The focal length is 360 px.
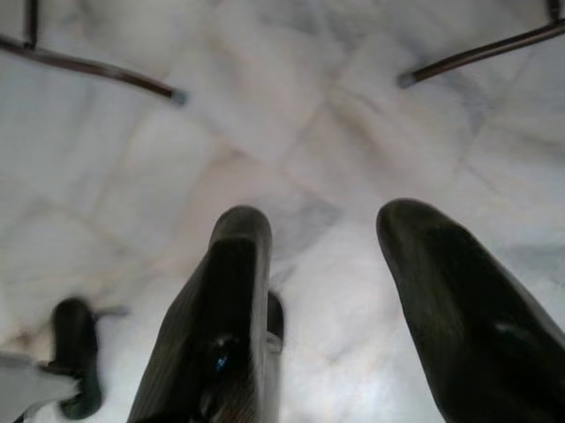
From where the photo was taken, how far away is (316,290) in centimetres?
63.5

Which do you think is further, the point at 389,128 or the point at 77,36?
the point at 77,36

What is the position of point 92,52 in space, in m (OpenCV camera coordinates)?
(-0.425, -0.341, 0.786)

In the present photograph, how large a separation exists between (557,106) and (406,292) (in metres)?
0.89

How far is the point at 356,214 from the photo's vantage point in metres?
0.66

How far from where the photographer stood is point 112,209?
2.144 feet

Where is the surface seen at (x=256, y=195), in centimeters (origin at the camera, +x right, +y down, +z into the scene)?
(-5.0, -2.0, 66.0)

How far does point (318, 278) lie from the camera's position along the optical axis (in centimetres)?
63.8

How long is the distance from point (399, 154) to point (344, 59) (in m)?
0.23

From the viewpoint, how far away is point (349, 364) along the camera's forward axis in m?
0.62

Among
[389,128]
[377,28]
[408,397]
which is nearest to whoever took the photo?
[408,397]

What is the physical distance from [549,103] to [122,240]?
90.5 cm

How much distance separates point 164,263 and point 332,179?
34.3 cm

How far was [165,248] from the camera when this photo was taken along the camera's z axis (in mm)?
643

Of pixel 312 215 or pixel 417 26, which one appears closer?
pixel 312 215

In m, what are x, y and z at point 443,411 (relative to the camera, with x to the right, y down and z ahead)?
(0.033, 0.042, 0.072)

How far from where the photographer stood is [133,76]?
64.2 cm

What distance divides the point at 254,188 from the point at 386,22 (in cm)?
47.0

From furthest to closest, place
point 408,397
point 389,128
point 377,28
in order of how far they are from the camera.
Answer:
point 377,28, point 389,128, point 408,397

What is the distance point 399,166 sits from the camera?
67.2cm

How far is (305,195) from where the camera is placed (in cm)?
66.2

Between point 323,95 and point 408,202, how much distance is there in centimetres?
63.9

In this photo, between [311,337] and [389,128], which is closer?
[311,337]
